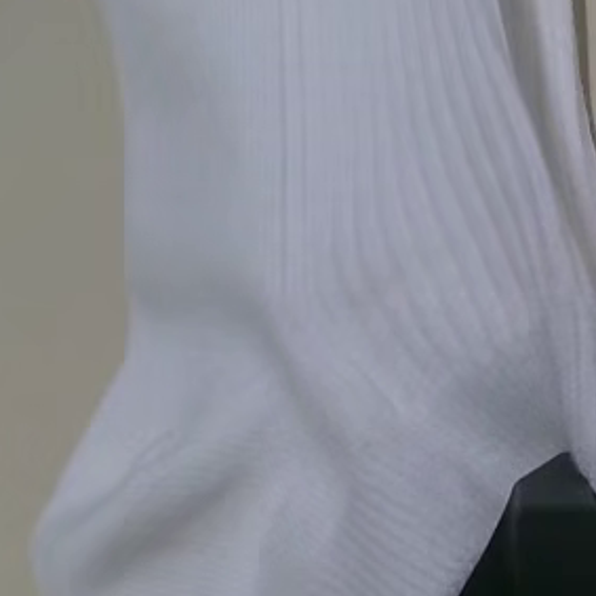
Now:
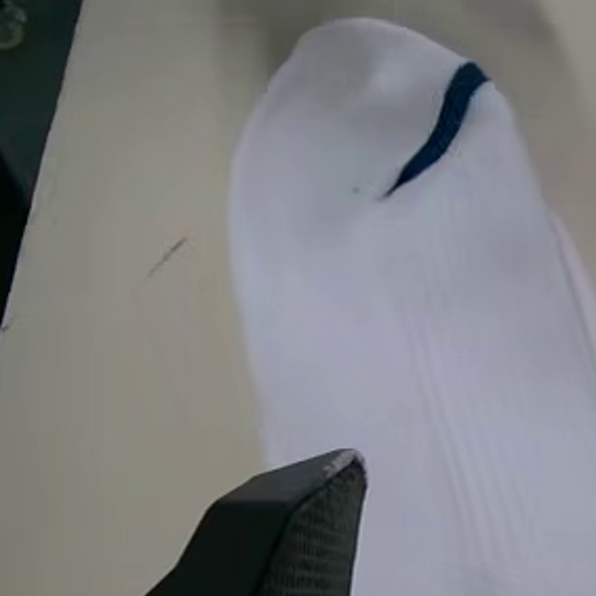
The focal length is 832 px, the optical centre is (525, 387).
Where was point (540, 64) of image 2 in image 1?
out of view
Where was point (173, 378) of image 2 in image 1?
out of view
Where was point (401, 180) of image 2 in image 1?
out of view
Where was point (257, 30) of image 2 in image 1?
out of view
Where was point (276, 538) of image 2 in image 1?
on the gripper
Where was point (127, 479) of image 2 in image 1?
out of view
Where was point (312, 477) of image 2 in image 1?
on the gripper
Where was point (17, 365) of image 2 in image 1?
out of view
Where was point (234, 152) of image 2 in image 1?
out of view
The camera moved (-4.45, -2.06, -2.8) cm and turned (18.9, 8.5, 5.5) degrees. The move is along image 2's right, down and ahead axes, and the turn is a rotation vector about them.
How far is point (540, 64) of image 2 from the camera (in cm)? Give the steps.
Match in image 1: out of view, so can't triangulate
Depth ≈ 25.4 cm
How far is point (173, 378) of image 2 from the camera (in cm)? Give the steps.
Match in image 1: out of view, so can't triangulate
Depth ≈ 20.1 cm
